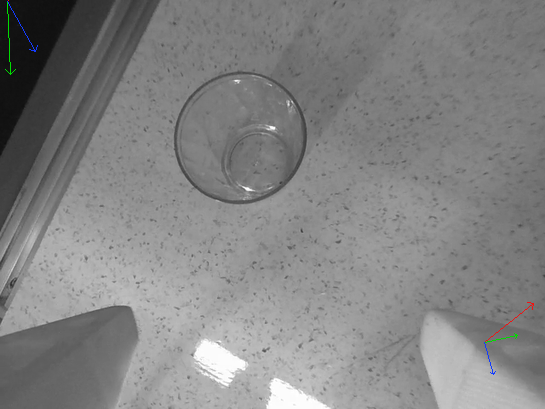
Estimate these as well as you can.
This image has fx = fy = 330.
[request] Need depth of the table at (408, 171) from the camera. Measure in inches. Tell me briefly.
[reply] Looks like 9.7 in.
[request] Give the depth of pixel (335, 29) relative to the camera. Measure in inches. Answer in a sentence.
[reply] It's roughly 10.1 in from the lens.
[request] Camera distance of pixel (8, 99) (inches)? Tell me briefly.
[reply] About 11.1 in.
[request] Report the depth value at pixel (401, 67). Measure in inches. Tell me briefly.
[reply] Around 9.9 in.
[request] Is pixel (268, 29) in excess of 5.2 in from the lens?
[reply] Yes
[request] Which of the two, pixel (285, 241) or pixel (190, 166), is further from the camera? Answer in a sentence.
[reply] Pixel (285, 241) is farther.
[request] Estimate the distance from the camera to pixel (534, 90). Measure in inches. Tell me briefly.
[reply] Looks like 9.4 in.
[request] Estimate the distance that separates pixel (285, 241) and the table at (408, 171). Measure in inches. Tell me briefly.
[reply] approx 4.2 in
